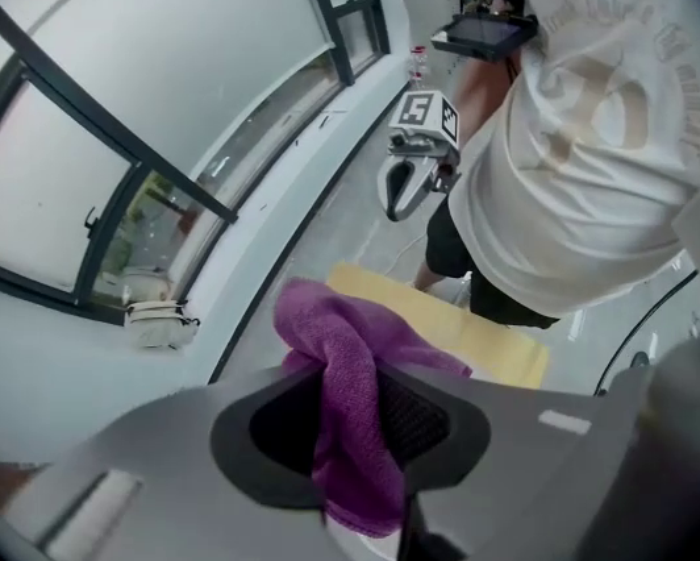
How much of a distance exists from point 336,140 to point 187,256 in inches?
55.51

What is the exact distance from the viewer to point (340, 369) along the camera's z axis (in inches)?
3.45

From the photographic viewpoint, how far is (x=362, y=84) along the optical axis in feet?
4.327

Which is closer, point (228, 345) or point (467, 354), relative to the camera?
point (467, 354)

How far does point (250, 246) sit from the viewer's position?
1.154 m

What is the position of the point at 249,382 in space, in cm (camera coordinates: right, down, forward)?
(-4.1, 4.3, 7.3)

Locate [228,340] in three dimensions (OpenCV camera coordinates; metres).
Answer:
(-0.910, 0.468, 1.340)

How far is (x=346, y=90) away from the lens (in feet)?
4.403

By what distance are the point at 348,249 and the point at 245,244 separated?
70.0cm

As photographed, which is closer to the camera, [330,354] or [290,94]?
[330,354]

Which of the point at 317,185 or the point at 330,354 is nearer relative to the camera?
the point at 330,354

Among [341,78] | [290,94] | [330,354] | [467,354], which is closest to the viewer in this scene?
[330,354]

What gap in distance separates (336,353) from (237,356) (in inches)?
66.14

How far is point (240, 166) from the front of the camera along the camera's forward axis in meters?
1.162

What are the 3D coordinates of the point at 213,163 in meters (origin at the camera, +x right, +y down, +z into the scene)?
(-0.872, -0.729, 0.984)

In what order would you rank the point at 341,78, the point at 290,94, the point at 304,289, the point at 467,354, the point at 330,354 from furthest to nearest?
the point at 341,78, the point at 290,94, the point at 467,354, the point at 304,289, the point at 330,354

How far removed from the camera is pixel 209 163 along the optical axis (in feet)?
3.134

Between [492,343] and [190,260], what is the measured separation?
5.554 ft

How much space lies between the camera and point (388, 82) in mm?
1378

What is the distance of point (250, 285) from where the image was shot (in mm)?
1300

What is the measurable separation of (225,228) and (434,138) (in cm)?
140.8

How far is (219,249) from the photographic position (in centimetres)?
119.1

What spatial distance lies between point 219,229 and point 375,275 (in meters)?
1.217
